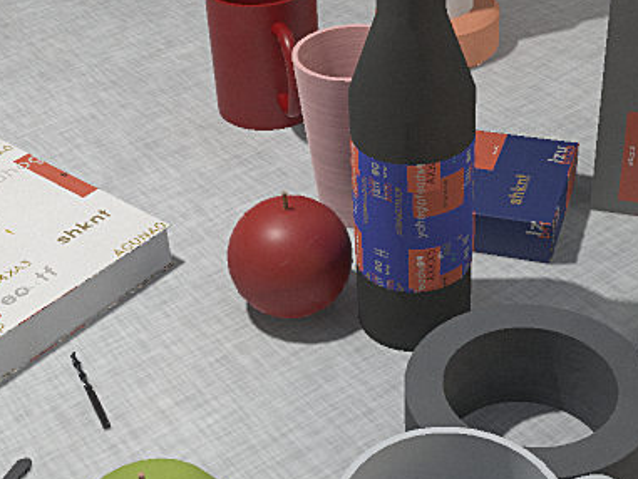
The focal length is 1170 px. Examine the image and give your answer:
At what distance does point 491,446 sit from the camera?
440 mm

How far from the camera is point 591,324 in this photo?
0.546 metres

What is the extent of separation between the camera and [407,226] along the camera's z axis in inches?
22.11

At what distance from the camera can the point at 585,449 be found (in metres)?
0.484

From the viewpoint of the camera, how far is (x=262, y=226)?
0.604m

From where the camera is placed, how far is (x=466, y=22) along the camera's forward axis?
833 mm

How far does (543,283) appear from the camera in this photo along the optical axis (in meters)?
0.648

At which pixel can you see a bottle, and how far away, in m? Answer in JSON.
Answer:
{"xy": [412, 133], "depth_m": 0.530}
